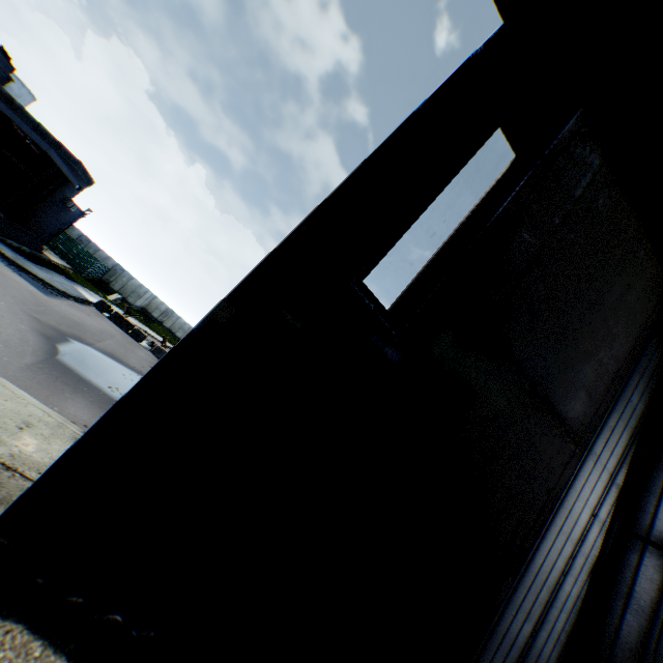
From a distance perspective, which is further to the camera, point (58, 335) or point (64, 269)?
point (64, 269)

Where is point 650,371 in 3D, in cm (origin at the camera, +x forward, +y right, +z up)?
(810, 779, -97)

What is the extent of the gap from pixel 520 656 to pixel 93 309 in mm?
29384

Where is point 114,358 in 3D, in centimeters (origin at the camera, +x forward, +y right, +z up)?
(1712, -1121, -142)

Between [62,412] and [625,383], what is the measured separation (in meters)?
13.9

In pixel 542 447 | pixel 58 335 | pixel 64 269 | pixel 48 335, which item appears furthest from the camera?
pixel 64 269

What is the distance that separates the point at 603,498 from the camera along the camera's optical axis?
7.50 meters

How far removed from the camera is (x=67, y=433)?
6.57 meters

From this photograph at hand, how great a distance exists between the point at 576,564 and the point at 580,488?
166 centimetres

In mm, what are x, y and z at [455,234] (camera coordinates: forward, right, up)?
(5613, 2096, 1640)

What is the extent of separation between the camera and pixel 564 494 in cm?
689

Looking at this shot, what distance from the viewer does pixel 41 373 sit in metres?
9.70

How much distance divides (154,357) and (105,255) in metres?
24.2

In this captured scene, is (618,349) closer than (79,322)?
Yes

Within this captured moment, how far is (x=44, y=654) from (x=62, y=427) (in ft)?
14.9

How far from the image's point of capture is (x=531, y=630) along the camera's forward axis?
6.64 m

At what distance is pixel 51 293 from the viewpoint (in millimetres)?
19000

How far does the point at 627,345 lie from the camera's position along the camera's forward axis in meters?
6.75

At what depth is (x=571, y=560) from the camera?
7.09 m

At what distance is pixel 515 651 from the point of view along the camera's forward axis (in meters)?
6.46

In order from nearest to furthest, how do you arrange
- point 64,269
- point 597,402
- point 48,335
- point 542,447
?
point 542,447 < point 597,402 < point 48,335 < point 64,269

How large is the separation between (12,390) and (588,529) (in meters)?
12.3
